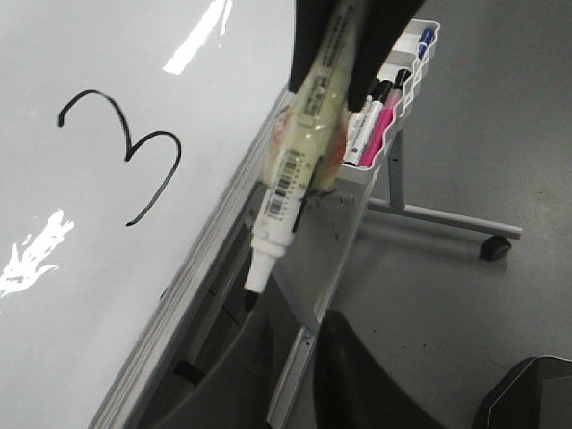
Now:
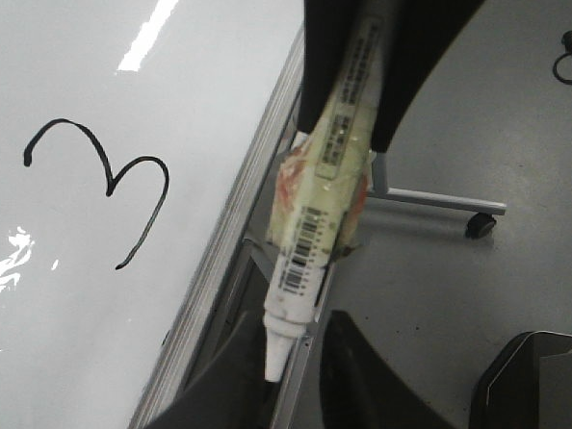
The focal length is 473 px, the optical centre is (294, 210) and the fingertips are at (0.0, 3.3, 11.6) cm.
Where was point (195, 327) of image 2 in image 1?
[190, 287]
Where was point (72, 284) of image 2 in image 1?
[86, 234]
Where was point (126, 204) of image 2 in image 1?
[141, 170]
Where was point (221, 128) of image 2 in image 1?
[232, 115]
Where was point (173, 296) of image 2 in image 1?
[175, 257]
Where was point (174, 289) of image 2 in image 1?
[177, 250]
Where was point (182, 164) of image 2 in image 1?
[194, 142]
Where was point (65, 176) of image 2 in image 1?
[91, 139]
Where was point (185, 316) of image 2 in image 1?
[183, 276]
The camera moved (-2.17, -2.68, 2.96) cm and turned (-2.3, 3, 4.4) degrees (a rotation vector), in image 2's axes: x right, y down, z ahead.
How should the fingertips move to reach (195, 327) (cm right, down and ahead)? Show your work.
In image 1: (190, 287)
Lens distortion: small
Corrected for the turn = (190, 287) rotated by (2.3, -3, -4.4) degrees = (170, 277)
Shift in y = 277 − 327 = -50 px
Pixels from centre = 277 − 210 = 67 px
Depth = (focal length × move down − pixels from centre × move ahead) / shift = (473 × (-2.68) − 67 × 2.96) / (-50) = (-1267.64 − 198.32) / (-50) = -1465.96 / (-50) = 29.3 cm
Right of the camera = (x − centre x) × depth / focal length = (195 − 294) × 29.3 / 473 = -6.1 cm
Down from the camera = (y − centre y) × depth / focal length = (327 − 210) × 29.3 / 473 = 7.2 cm
Offset = (right, down, depth) − fingertips = (-6.1, 7.2, 29.3) − (0.0, 3.3, 11.6) = (-6.1, 3.9, 17.7) cm
Would closing now pinch that exact spot? no
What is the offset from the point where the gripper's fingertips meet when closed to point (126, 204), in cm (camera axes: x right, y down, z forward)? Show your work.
In image 1: (141, 170)
Lens distortion: small
Corrected for the turn = (141, 170) rotated by (2.3, -3, -4.4) degrees = (109, 163)
Shift in y = 163 − 204 = -41 px
Pixels from centre = 163 − 210 = -47 px
Depth = (focal length × move down − pixels from centre × move ahead) / shift = (473 × (-2.68) − (-47) × 2.96) / (-41) = (-1267.64 − (-139.12)) / (-41) = -1128.52 / (-41) = 27.5 cm
Right of the camera = (x − centre x) × depth / focal length = (126 − 294) × 27.5 / 473 = -9.8 cm
Down from the camera = (y − centre y) × depth / focal length = (204 − 210) × 27.5 / 473 = -0.3 cm
Offset = (right, down, depth) − fingertips = (-9.8, -0.3, 27.5) − (0.0, 3.3, 11.6) = (-9.8, -3.6, 15.9) cm
Would closing now pinch that exact spot? no
